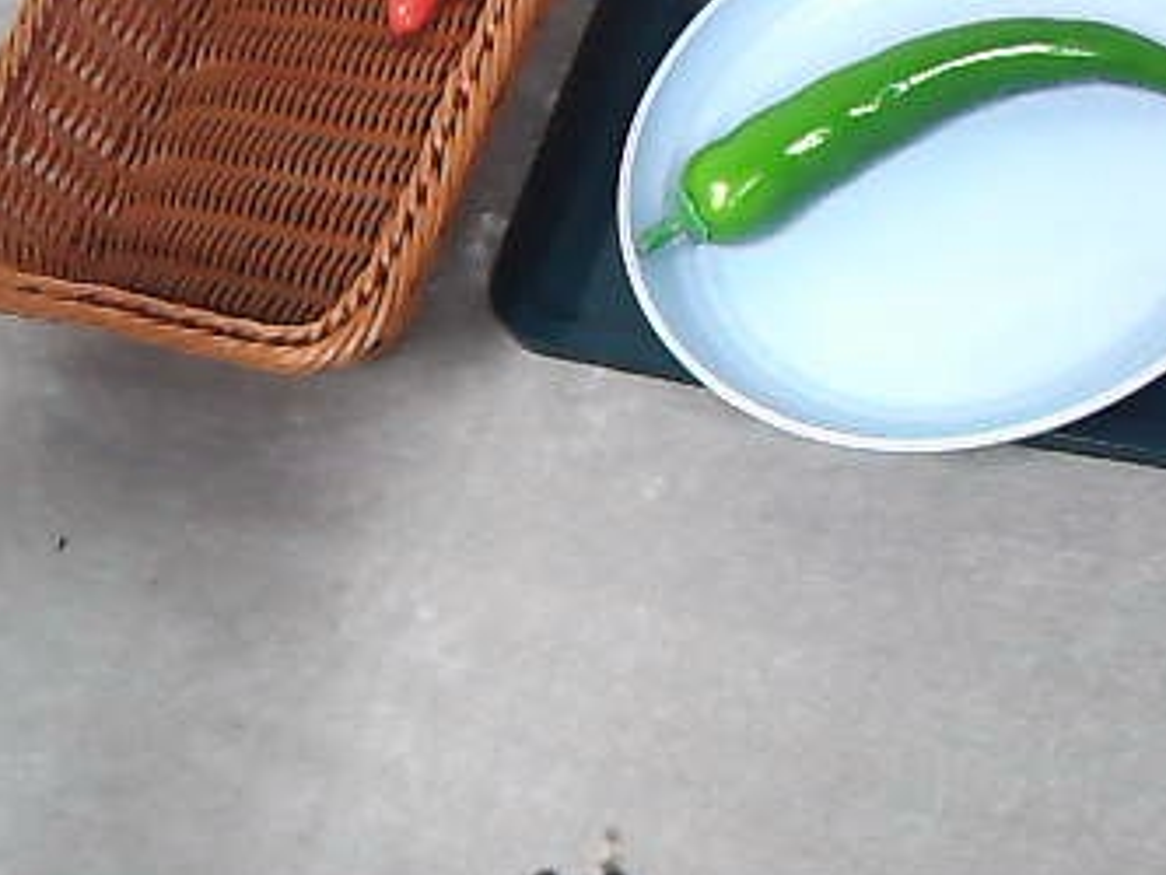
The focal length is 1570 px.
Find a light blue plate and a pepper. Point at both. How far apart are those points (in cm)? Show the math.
Light blue plate: at (1006, 278), depth ≈ 46.4 cm
Pepper: at (824, 131), depth ≈ 46.9 cm
Difference across the image ≈ 6.9 cm
Depth difference = 46.9 - 46.4 = 0.5 cm
Distance = √(difference across the image² + depth difference²) = √(6.9² + 0.5²) = 6.9 cm
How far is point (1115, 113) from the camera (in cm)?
47.1
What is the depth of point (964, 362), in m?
0.459
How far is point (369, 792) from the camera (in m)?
0.480
